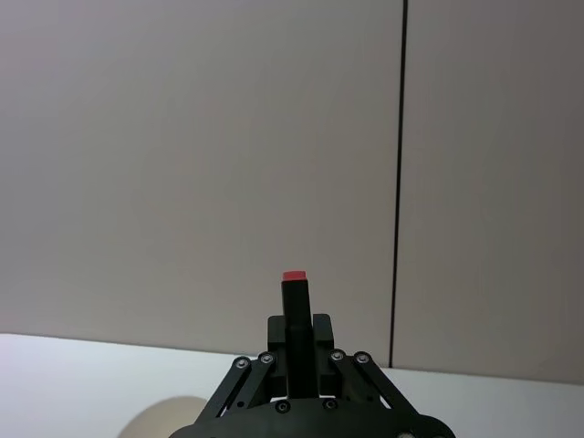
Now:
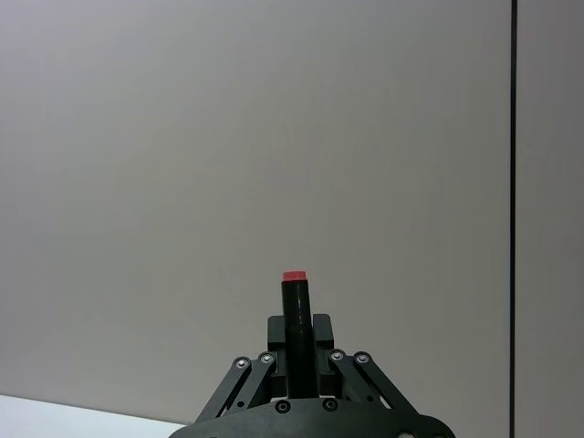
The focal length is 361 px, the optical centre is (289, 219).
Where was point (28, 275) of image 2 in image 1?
out of view
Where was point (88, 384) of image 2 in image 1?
[33, 313]
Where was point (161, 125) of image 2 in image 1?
[80, 64]
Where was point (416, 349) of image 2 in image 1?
[322, 273]
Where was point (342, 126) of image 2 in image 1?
[256, 75]
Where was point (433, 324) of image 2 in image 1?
[335, 252]
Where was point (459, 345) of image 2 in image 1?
[355, 269]
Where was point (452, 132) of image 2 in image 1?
[352, 87]
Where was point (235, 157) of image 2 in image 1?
[158, 101]
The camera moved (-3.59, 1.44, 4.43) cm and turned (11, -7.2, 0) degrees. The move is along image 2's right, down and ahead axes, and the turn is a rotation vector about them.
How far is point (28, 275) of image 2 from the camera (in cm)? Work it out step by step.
Same point in image 1: out of view, so can't triangulate
Depth by eye ≈ 51.3 cm
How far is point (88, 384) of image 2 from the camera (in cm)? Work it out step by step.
Same point in image 1: (33, 313)
Lens distortion: small
Corrected for the turn = (33, 313) rotated by (-11, 7.2, 0) degrees = (81, 381)
Parallax in x = 81 − 88 = -7 px, too small to triangulate
Depth by eye ≈ 52.2 cm
